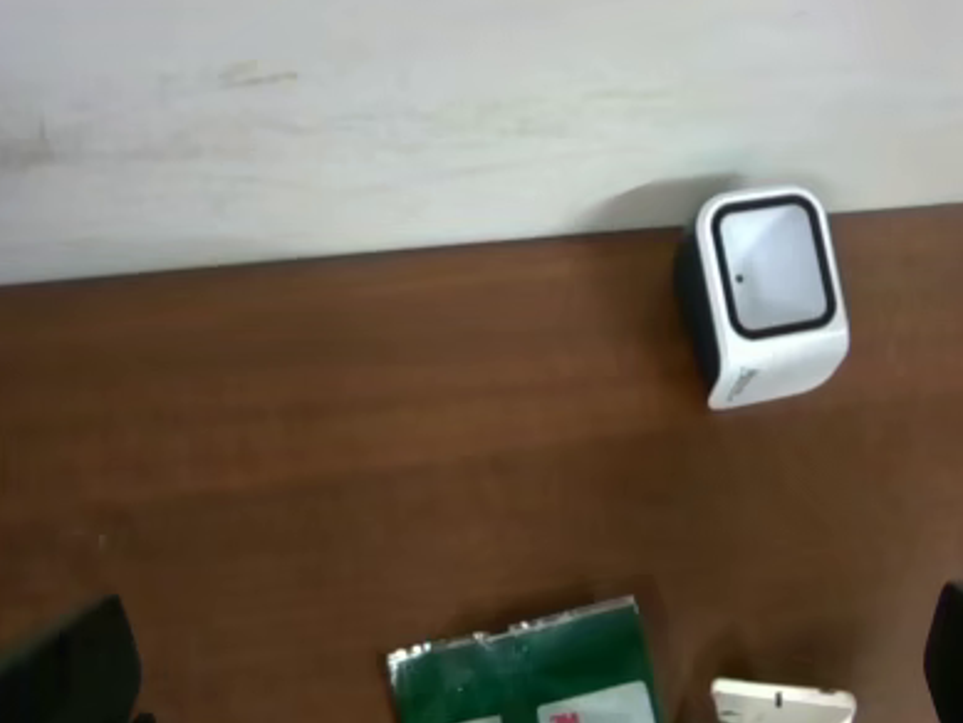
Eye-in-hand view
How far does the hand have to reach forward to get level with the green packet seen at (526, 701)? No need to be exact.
9 inches.
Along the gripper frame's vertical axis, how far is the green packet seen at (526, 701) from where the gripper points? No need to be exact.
Down: 11 inches.
